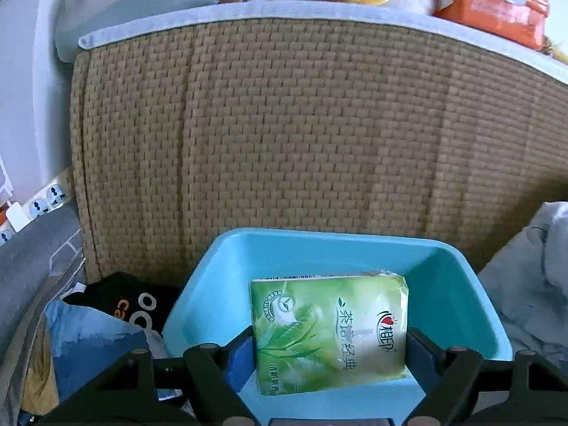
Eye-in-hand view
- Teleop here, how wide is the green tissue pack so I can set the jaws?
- From the image, the width of the green tissue pack is estimated at 2.5 in.
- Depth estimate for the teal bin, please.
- From the viewpoint of this photo, the teal bin is 12.1 in away.
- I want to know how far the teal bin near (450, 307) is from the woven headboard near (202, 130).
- The segment joining the teal bin near (450, 307) and the woven headboard near (202, 130) has a length of 14.1 in.
